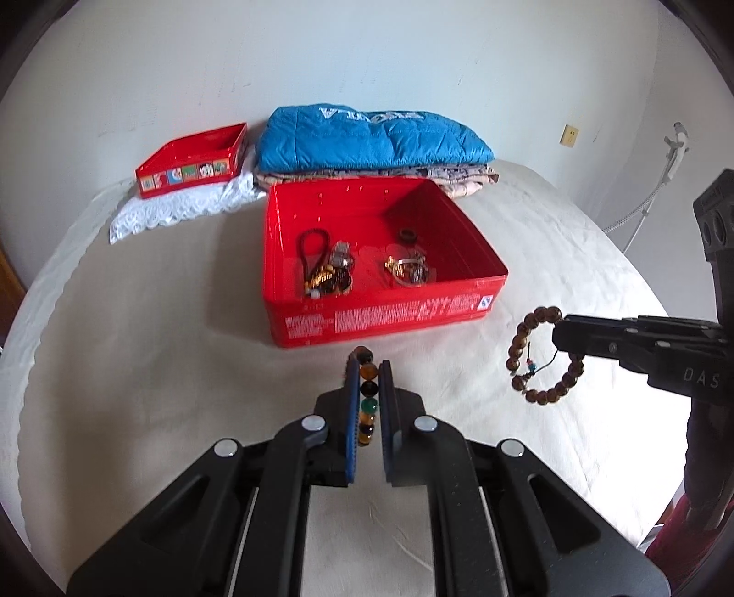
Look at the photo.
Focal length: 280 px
Is pixel x=150, y=247 farther from the camera than pixel x=293, y=354? Return a boolean. True
Is pixel x=298, y=369 farther from the camera than pixel x=196, y=256? Return a boolean. False
Is pixel x=242, y=238 farther from the camera than pixel x=536, y=433? Return a boolean. True
